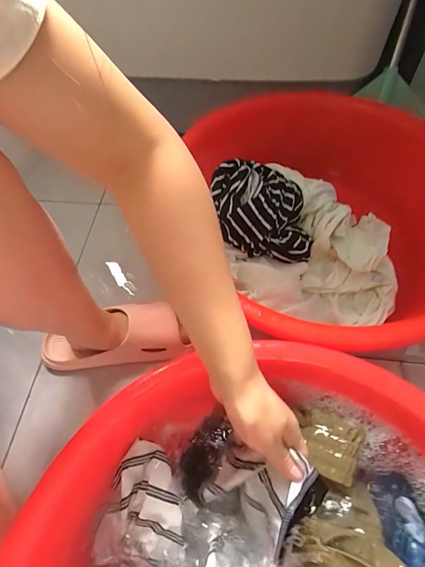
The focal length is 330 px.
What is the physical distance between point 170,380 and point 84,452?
12.2 cm

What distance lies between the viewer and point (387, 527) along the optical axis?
1.130ft

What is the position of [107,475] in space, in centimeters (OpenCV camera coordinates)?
(-12.0, 21.8, 37.5)

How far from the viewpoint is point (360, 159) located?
28.21 inches

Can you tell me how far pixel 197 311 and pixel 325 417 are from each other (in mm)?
231

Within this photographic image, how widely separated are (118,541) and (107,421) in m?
0.12

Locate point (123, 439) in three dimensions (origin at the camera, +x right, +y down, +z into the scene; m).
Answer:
(-0.103, 0.181, 0.381)

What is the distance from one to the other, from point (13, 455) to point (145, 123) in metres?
0.50

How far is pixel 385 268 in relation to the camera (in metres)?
0.56

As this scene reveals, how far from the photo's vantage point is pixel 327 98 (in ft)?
1.90

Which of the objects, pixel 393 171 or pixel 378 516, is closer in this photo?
pixel 378 516

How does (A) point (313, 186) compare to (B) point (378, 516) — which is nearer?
(B) point (378, 516)

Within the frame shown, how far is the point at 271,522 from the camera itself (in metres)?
0.33

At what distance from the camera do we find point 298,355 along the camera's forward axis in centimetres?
39.1

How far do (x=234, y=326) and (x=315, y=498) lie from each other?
166 mm

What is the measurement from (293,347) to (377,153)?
0.52m

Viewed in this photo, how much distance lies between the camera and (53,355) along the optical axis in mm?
535

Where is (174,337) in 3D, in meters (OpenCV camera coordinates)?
(-0.063, 0.089, 0.540)

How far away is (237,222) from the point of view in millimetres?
508

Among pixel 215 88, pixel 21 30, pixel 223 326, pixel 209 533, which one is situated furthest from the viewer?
pixel 215 88

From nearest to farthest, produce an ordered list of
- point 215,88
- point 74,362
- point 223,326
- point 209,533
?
point 223,326, point 209,533, point 74,362, point 215,88

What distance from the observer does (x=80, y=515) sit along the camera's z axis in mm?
357
